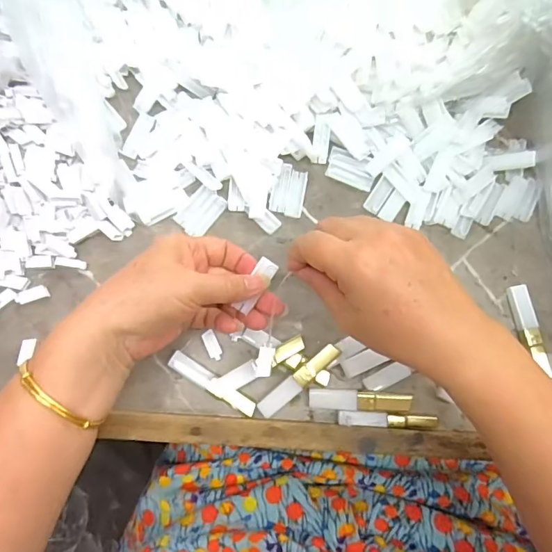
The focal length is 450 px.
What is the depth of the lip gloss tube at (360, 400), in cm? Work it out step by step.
Opposite edges: (308, 398), (411, 402)
Physical size ≈ 7.8 cm
Size in the image = √((411 − 308)² + (402 − 398)²) = 103 px
Distance from the camera = focal length × physical size / size in the image = 450 × 7.8 / 103 = 34.1 cm
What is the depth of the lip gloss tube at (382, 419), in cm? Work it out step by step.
Opposite edges: (337, 417), (438, 423)
Physical size ≈ 7.6 cm
Size in the image = √((438 − 337)² + (423 − 417)²) = 101 px
Distance from the camera = focal length × physical size / size in the image = 450 × 7.6 / 101 = 33.9 cm
